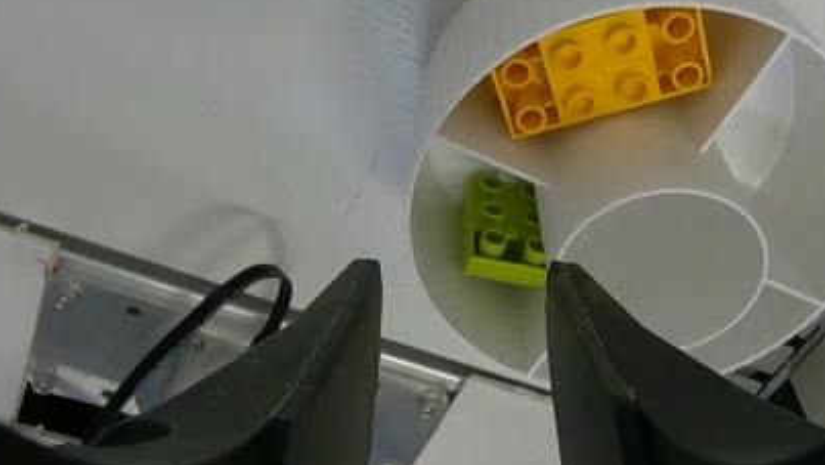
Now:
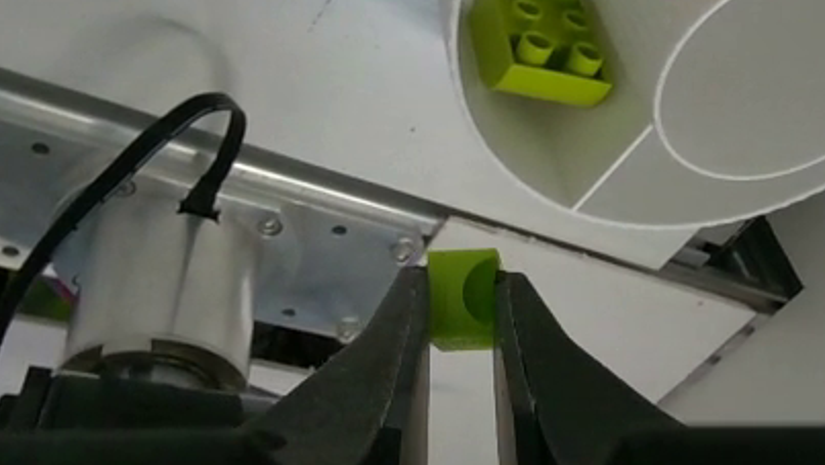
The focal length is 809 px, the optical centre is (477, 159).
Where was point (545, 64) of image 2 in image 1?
[501, 255]
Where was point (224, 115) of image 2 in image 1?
[274, 283]
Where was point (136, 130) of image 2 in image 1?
[205, 294]
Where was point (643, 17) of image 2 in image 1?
[547, 227]
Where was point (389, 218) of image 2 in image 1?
[417, 375]
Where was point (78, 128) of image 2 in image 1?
[163, 294]
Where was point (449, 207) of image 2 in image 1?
[470, 366]
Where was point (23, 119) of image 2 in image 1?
[123, 288]
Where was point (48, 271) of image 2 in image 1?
[133, 412]
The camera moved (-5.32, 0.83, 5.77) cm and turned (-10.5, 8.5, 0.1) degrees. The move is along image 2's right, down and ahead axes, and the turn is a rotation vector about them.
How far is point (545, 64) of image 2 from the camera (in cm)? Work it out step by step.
Same point in image 1: (501, 255)
Lens distortion: small
Without the rotation = (501, 255) rotated by (10.5, -8.5, -0.1) degrees = (380, 106)
Parallax in x = 380 - 545 = -165 px
Pixels from centre = 380 - 477 = -97 px
Depth = (focal length × move right - pixels from centre × move ahead) / parallax = (809 × (-5.32) - (-97) × 5.77) / (-165) = (-4303.88 - (-559.69)) / (-165) = -3744.19 / (-165) = 22.7 cm
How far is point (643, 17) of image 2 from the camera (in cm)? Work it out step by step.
Same point in image 1: (547, 227)
Lens distortion: small
Without the rotation = (547, 227) rotated by (10.5, -8.5, -0.1) degrees = (426, 78)
Parallax in x = 426 - 643 = -217 px
Pixels from centre = 426 - 477 = -51 px
Depth = (focal length × move right - pixels from centre × move ahead) / parallax = (809 × (-5.32) - (-51) × 5.77) / (-217) = (-4303.88 - (-294.27)) / (-217) = -4009.61 / (-217) = 18.5 cm
